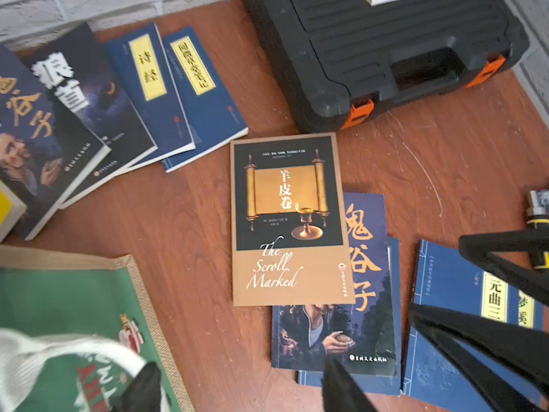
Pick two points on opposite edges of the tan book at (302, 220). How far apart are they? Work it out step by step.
Real span ~ 14.7 cm
Edges: (231, 224), (345, 218)
Span in pixels = sqrt((345 - 231)**2 + (224 - 218)**2) = 114 px
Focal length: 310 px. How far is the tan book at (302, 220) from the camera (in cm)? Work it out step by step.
Distance from the camera = focal length * real span / span in pixels = 310 * 14.7 / 114 = 40.0 cm
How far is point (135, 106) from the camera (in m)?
0.415
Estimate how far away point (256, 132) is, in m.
0.452
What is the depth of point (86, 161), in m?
0.374
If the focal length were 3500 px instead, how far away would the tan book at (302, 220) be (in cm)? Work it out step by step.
Distance from the camera = focal length * real span / span in pixels = 3500 * 14.7 / 114 = 451.3 cm
